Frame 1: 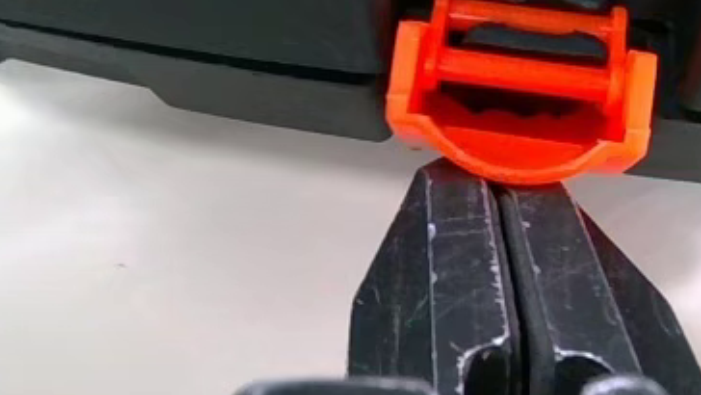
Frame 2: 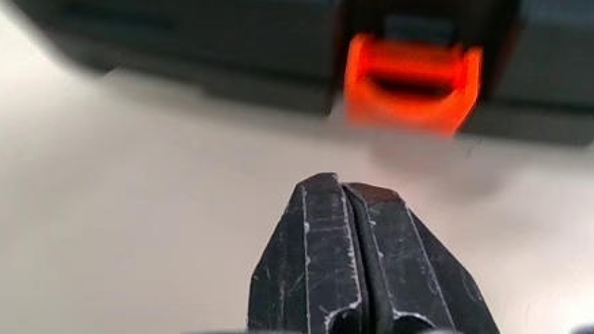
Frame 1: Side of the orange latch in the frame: right.
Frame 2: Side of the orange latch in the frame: right.
